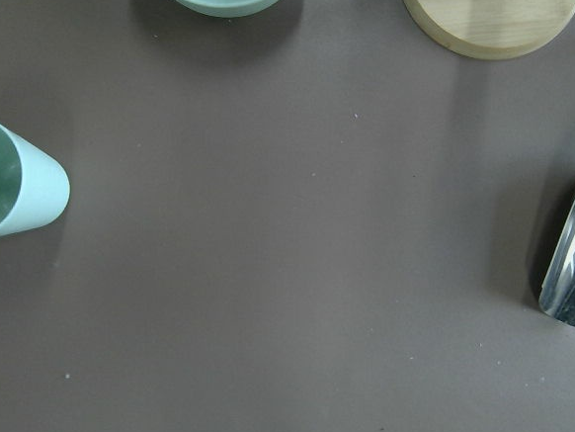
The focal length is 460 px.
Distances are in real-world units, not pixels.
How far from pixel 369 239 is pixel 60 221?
23.9 cm

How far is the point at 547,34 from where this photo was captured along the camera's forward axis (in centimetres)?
35.7

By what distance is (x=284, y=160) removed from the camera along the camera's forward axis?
0.36m

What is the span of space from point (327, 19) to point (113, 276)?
26.3 centimetres

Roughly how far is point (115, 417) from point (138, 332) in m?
0.07

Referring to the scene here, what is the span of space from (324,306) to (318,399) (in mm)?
70

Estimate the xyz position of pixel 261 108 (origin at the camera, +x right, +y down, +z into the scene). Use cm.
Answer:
(-2.1, -8.5, 35.8)

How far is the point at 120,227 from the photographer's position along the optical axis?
1.151 feet

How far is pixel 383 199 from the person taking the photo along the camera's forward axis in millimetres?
358

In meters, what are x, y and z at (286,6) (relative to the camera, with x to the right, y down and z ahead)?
(-0.001, -0.168, 0.361)

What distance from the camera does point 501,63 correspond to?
1.194 feet

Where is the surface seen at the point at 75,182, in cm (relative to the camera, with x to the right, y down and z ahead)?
(-16.4, -2.6, 35.1)

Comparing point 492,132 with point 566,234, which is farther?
point 492,132

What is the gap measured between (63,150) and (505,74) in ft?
1.16

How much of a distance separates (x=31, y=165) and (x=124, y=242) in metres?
0.09

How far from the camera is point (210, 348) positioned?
1.146ft

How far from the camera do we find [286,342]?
35.1 centimetres

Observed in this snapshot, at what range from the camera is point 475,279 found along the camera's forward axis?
0.36m

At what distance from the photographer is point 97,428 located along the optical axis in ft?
1.13
